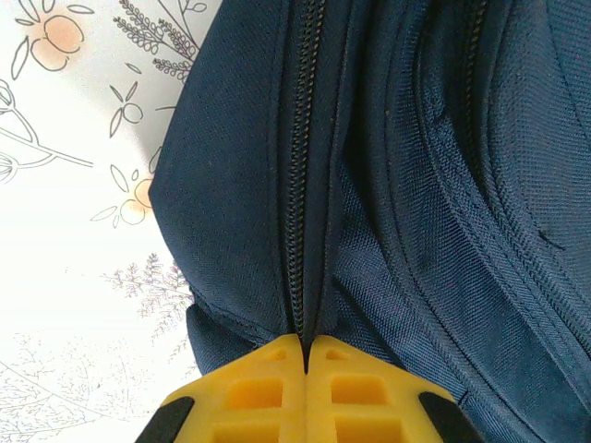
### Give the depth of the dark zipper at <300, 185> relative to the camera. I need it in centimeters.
9.2 cm or so.

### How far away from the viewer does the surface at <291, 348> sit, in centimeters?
Its depth is about 8.2 cm.

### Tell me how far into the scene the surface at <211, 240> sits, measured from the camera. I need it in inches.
4.6 in, roughly.

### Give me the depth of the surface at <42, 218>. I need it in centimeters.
12.4 cm from the camera.

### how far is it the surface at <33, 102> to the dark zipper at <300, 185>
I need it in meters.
About 0.093 m, straight-line.

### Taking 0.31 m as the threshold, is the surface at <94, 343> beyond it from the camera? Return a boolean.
false

